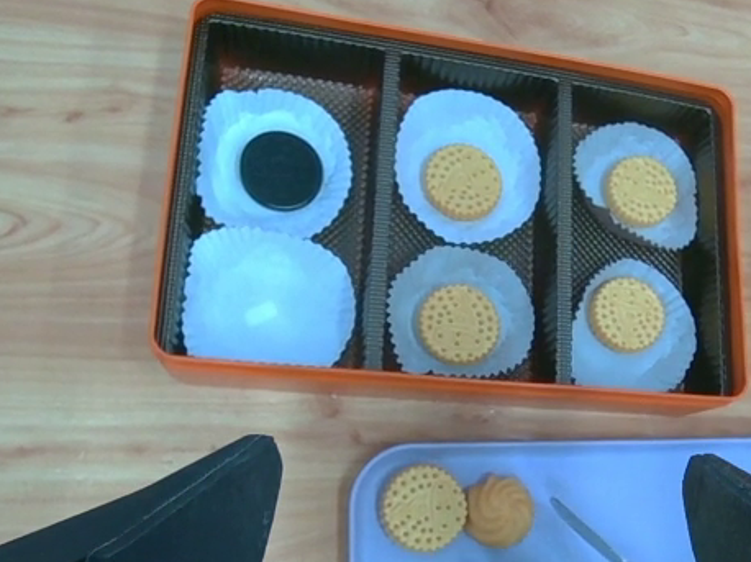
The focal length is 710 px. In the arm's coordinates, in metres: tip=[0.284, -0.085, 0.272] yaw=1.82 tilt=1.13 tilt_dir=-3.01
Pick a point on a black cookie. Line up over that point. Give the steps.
Black cookie: pixel (277, 167)
Where the gripper would land: (371, 513)
Error right in the image ≈ -0.066 m
Error up in the image ≈ 0.190 m
Image right, in the arm's axes = (cos(yaw), sin(yaw)) = (cos(1.82), sin(1.82)) = (-0.247, 0.969)
Image up, in the arm's axes = (-sin(yaw), cos(yaw)) = (-0.969, -0.247)
Move = error right × image right + error up × image up = -0.066 × (-0.247, 0.969) + 0.190 × (-0.969, -0.247) = (-0.168, -0.111) m
Goal = tip + move = (0.284, -0.085) + (-0.168, -0.111) = (0.116, -0.196) m
Distance to move = √((-0.168)² + (-0.111)²) = 0.201 m
Lined up already (within 0.02 m)? 0.201 ≥ 0.02, so no
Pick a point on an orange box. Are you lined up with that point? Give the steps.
Orange box: pixel (359, 63)
Where the gripper would land: (371, 513)
Error right in the image ≈ -0.024 m
Error up in the image ≈ 0.254 m
Image right, in the arm's axes = (cos(yaw), sin(yaw)) = (cos(1.82), sin(1.82)) = (-0.247, 0.969)
Image up, in the arm's axes = (-sin(yaw), cos(yaw)) = (-0.969, -0.247)
Move = error right × image right + error up × image up = -0.024 × (-0.247, 0.969) + 0.254 × (-0.969, -0.247) = (-0.240, -0.086) m
Goal = tip + move = (0.284, -0.085) + (-0.240, -0.086) = (0.044, -0.171) m
Distance to move = √((-0.240)² + (-0.086)²) = 0.255 m
Lined up (within 0.02 m)? 0.255 ≥ 0.02, so no
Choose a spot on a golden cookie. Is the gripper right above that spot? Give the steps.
Golden cookie: pixel (640, 184)
Where the gripper would land: (371, 513)
Error right in the image ≈ 0.158 m
Error up in the image ≈ 0.213 m
Image right, in the arm's axes = (cos(yaw), sin(yaw)) = (cos(1.82), sin(1.82)) = (-0.247, 0.969)
Image up, in the arm's axes = (-sin(yaw), cos(yaw)) = (-0.969, -0.247)
Move = error right × image right + error up × image up = 0.158 × (-0.247, 0.969) + 0.213 × (-0.969, -0.247) = (-0.245, 0.100) m
Goal = tip + move = (0.284, -0.085) + (-0.245, 0.100) = (0.039, 0.015) m
Distance to move = √((-0.245)² + 0.100²) = 0.265 m
Lined up (within 0.02 m)? 0.265 ≥ 0.02, so no
